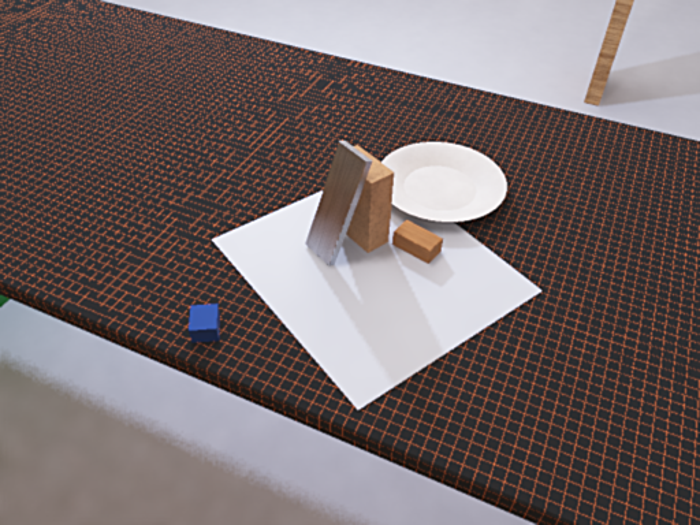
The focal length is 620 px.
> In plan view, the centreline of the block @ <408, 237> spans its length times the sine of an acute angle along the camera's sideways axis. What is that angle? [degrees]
52
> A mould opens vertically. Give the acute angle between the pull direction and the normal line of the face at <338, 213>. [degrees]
68
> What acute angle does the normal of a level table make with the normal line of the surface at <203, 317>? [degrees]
0
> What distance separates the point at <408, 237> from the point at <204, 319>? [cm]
25
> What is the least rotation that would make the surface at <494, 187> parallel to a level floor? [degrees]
21
